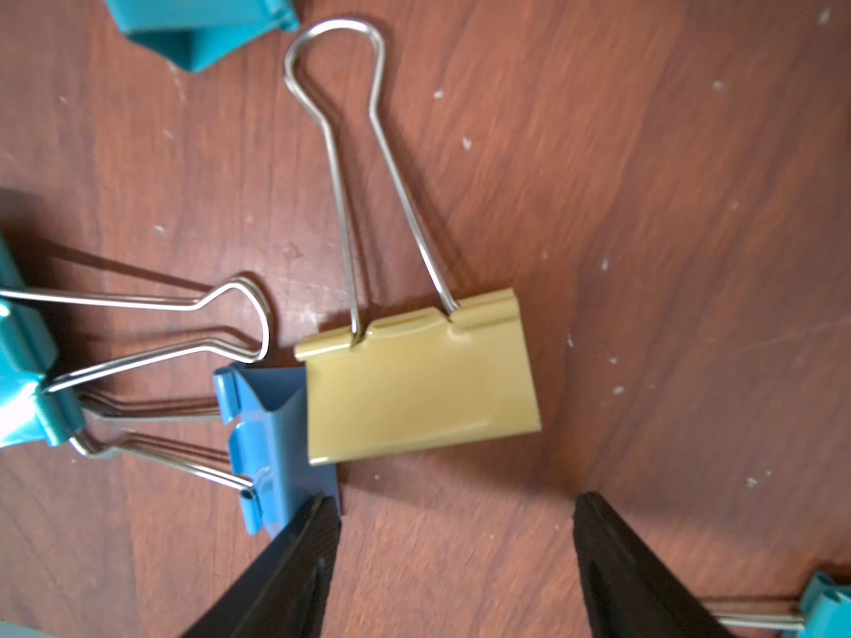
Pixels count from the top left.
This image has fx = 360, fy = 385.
From the camera's view, the space between the pale yellow binder clip at (416, 382) and the teal clip at (189, 43) lies on which side of the teal clip at (189, 43), left or right?

Right.

If the image were rotated by 180 degrees, would the pale yellow binder clip at (416, 382) lie to the left or right of the blue clip at (263, 395)?

Left.

Ranking the objects by how close they appear to the image's bottom edge, closest first, does the teal clip at (189, 43) rank above the pale yellow binder clip at (416, 382)?

No.

Trimming the image upward from its lower edge, which of the teal clip at (189, 43) or the pale yellow binder clip at (416, 382) is the last to be trimmed off?

The teal clip.

